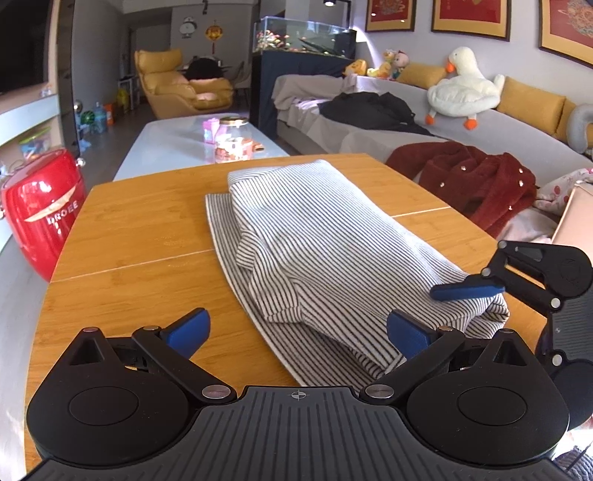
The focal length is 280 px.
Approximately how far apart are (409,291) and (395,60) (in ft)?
7.70

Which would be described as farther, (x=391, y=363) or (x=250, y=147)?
(x=250, y=147)

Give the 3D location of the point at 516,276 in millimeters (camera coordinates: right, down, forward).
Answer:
(158, 23, 152)

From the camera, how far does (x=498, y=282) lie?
164 millimetres

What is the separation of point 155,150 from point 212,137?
0.771ft

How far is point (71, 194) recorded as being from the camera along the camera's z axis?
19.50 inches

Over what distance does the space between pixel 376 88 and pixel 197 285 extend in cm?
229.7

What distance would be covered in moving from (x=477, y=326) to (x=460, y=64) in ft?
6.11

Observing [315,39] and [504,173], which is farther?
[315,39]

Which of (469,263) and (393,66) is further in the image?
(393,66)

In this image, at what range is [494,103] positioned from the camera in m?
1.12

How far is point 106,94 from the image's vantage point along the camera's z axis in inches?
134.12

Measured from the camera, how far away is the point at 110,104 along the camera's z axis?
3.47 metres

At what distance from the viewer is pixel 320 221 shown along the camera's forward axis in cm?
28.0

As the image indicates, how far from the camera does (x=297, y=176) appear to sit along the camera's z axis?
0.33m

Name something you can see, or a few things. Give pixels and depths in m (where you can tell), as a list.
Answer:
- plush duck [463, 93]: 1.208 m
- red appliance [37, 211]
- wooden table [141, 237]: 0.298 m
- black-and-white striped garment [326, 244]: 0.257 m
- jar [230, 139]: 0.765 m
- dark red coat [471, 178]: 0.708 m

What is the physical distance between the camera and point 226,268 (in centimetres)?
26.2

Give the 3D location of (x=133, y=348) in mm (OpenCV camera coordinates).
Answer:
(-58, 37, 82)
